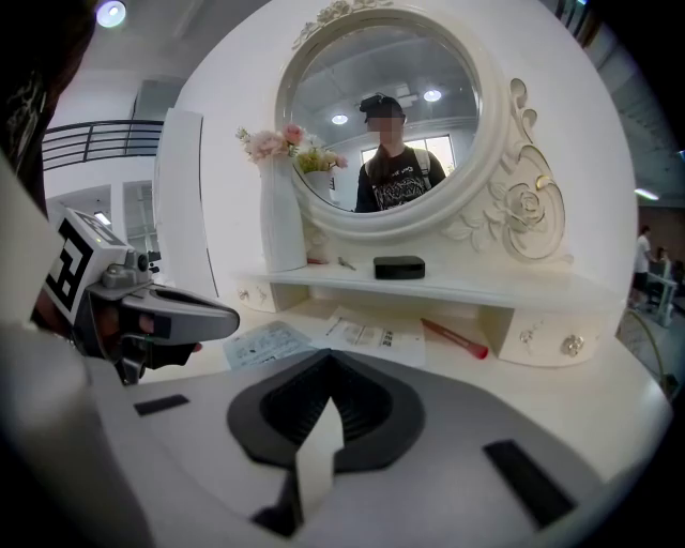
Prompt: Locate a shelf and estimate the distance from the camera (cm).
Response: (471, 287), 14 centimeters

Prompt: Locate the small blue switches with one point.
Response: No small blue switches in view, so I can't say.

